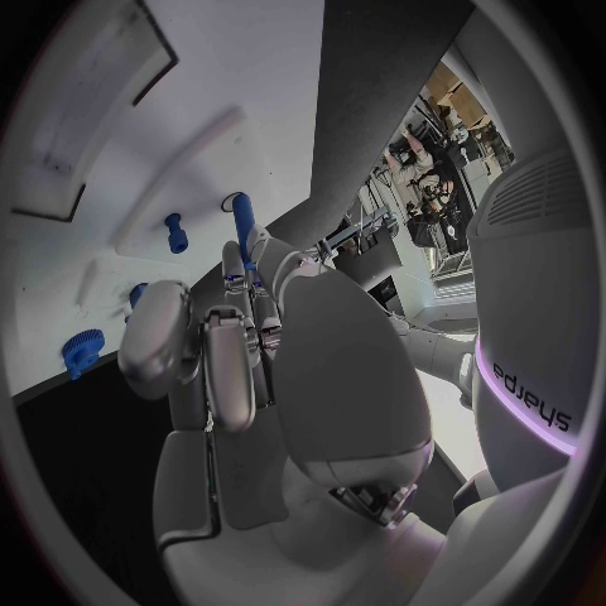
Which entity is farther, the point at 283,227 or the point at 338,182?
the point at 283,227

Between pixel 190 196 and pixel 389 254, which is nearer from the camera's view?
pixel 190 196

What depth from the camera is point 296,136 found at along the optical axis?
10.6 cm

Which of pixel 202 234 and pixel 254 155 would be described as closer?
pixel 254 155

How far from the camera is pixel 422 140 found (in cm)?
130.4

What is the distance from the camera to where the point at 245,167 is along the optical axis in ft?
0.33

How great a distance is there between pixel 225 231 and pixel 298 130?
0.348ft

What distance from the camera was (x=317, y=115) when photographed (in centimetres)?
9.9

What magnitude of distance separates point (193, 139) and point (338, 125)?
12.4 cm

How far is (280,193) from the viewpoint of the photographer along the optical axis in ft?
0.56

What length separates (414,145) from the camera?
1.37 metres

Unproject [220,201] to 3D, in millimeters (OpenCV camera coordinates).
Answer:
(-59, -62, 114)

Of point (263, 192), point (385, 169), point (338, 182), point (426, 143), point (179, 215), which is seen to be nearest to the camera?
point (179, 215)

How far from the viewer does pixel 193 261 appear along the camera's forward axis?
171 millimetres

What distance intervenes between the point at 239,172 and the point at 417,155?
2398 millimetres

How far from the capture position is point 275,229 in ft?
0.88

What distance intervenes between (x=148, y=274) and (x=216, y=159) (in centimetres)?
11.1

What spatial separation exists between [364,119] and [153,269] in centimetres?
23.1

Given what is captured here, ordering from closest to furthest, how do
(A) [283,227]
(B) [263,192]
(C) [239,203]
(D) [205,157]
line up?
(D) [205,157]
(C) [239,203]
(B) [263,192]
(A) [283,227]

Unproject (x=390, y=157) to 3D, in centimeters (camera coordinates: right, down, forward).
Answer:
(134.2, -167.6, 188.6)

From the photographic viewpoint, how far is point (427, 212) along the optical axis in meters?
1.93

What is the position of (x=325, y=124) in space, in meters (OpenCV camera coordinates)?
(0.023, -0.120, 0.112)

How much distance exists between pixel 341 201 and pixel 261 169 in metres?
0.26
